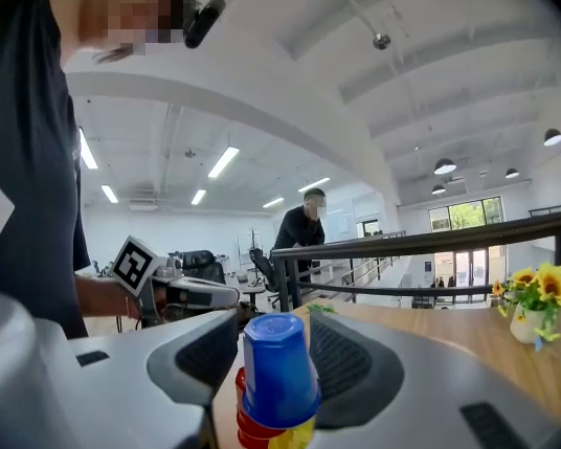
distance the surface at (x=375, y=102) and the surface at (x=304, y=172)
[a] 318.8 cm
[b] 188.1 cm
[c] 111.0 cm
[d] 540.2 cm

a

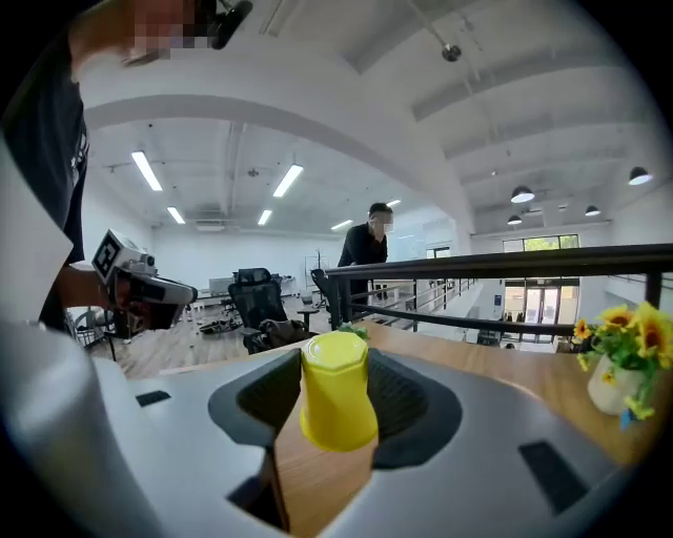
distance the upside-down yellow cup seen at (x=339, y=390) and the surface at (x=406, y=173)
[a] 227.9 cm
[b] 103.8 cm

a

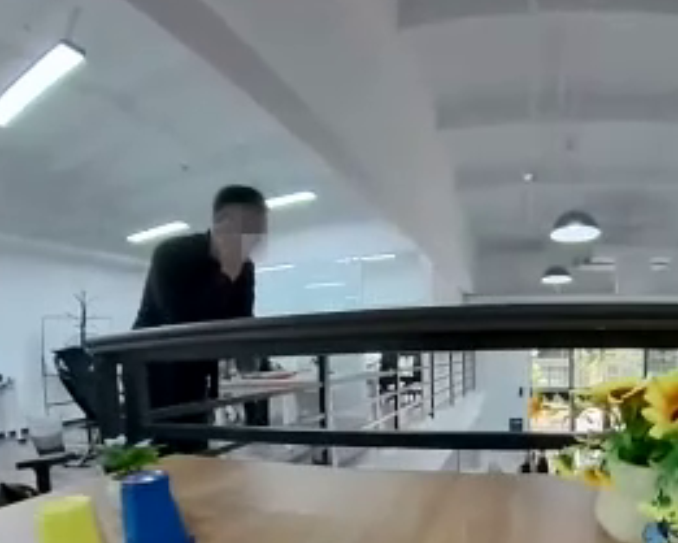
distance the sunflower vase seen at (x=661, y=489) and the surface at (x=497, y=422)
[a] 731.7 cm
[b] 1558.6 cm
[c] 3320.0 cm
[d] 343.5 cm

a

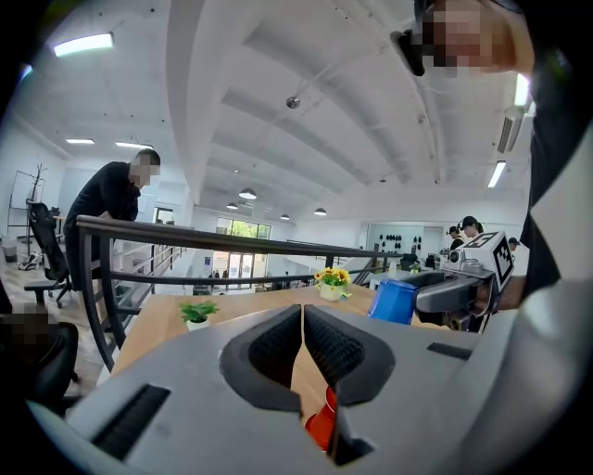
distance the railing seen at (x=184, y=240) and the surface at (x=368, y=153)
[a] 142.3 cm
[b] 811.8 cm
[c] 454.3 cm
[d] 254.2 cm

c

